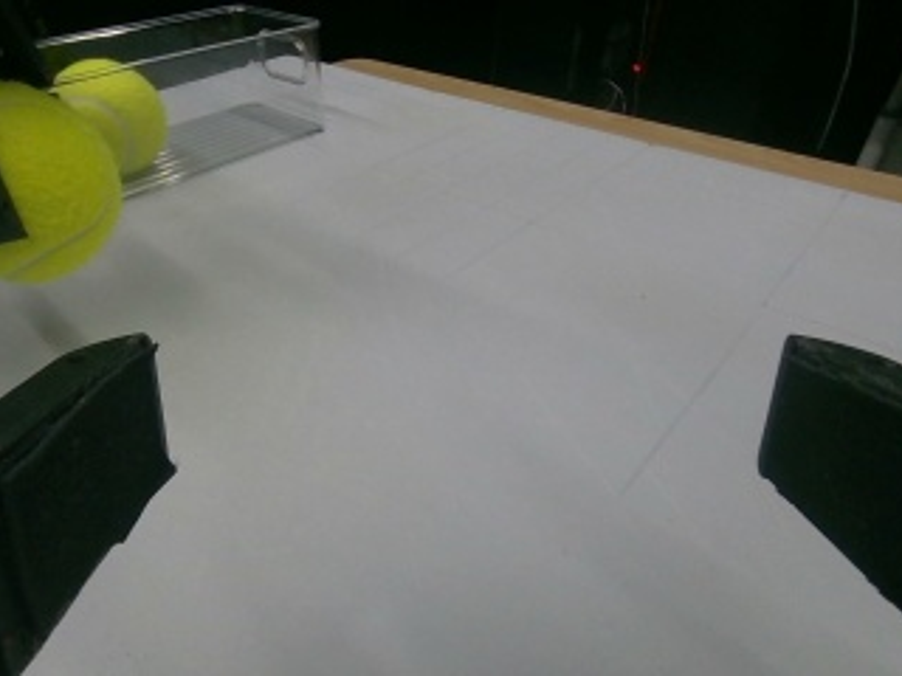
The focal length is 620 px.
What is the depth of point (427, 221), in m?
0.333
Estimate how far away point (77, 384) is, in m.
0.072
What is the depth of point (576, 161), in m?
0.396
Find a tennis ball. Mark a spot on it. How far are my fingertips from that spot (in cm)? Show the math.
Where the fingertips would meet: at (458, 373), depth ≈ 11.2 cm
Tennis ball: at (52, 159), depth ≈ 18.6 cm
Forward = object depth − fingertip depth = 18.6 − 11.2 = 7.4 cm
Right of the fingertips ≈ -11.8 cm
Down from the fingertips ≈ -6.1 cm
Straight-line distance = √(forward² + right² + down²) = √(7.4² + (-11.8)² + (-6.1)²) = 15.2 cm
